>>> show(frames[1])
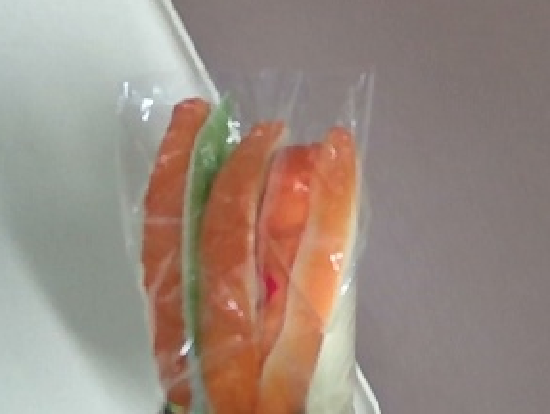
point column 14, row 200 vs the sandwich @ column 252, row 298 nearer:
the sandwich @ column 252, row 298
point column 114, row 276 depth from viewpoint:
36 cm
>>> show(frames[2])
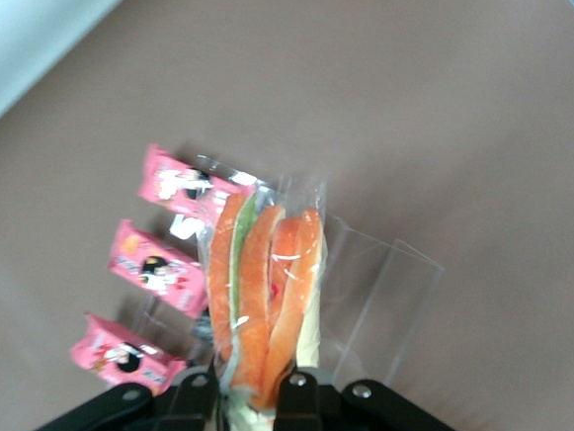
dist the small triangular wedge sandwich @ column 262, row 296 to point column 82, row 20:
47 cm
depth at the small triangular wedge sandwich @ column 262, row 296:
13 cm
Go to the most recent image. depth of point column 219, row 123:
44 cm
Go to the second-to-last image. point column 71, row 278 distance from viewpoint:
36 cm
